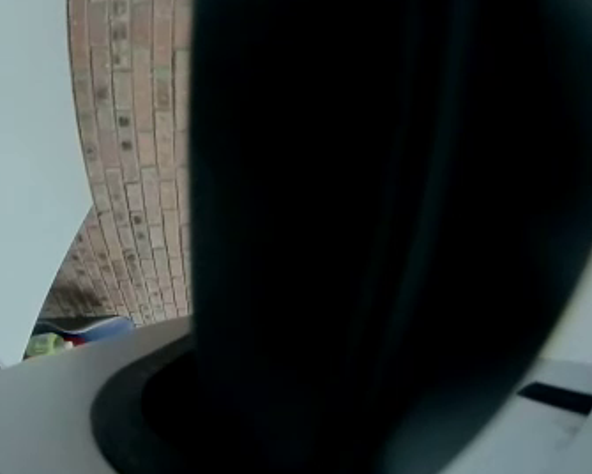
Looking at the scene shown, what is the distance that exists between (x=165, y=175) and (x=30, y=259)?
22.98 inches

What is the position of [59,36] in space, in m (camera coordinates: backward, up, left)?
(-0.494, 0.584, 0.731)

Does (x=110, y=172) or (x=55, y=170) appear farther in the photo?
(x=110, y=172)

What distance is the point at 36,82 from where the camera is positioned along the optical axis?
0.458 m

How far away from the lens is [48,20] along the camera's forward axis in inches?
16.64

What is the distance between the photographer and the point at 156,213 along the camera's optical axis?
1.081m

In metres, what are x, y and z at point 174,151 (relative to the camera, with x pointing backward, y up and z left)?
(-0.931, 0.321, 0.472)

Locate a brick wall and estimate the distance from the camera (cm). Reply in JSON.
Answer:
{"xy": [128, 122], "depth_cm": 79.8}

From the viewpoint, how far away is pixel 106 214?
1003 mm

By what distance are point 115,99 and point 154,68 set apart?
0.182m

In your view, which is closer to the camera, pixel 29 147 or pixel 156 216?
pixel 29 147

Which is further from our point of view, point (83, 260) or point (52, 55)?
point (83, 260)

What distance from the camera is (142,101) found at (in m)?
0.770

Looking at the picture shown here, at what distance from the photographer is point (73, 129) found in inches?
27.70

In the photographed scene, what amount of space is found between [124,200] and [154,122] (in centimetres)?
37.2

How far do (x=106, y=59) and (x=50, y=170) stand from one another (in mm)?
413

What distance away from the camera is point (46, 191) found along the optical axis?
597mm

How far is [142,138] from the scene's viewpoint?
0.855 m
